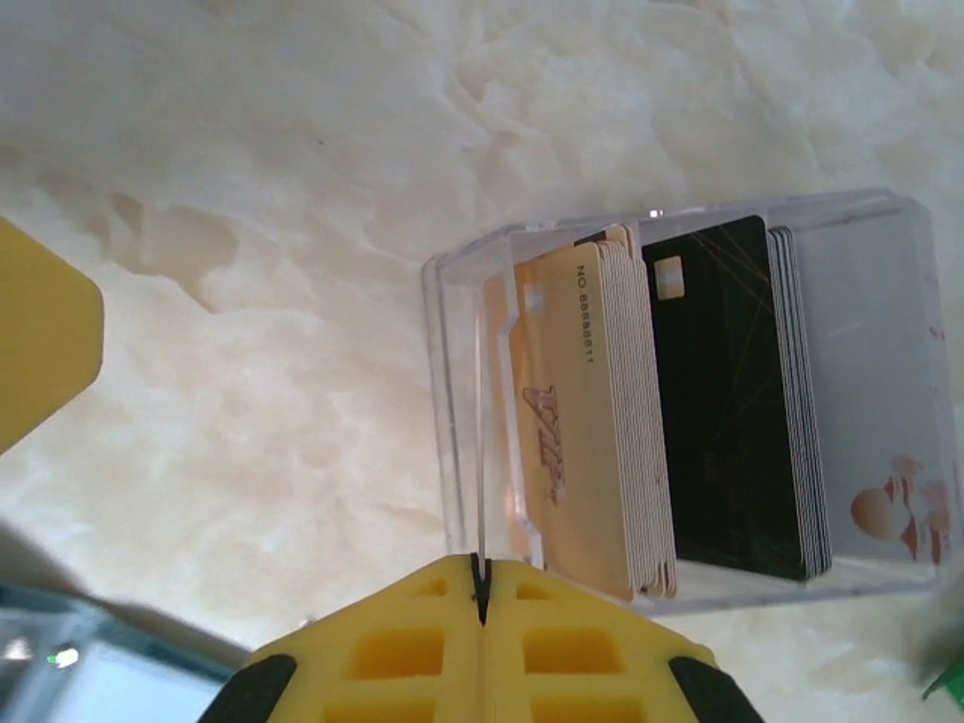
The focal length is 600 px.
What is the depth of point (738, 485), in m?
0.150
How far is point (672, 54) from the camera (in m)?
0.210
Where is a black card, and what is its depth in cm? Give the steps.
Position in the image: (714, 323)
Endpoints: (702, 230), (742, 568)
Size in the image = √((742 - 702)² + (568 - 230)²) = 340 px
Physical size ≈ 8.8 cm
Distance from the camera = focal length × physical size / size in the image = 600 × 8.8 / 340 = 15.5 cm
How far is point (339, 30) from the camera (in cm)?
19.2
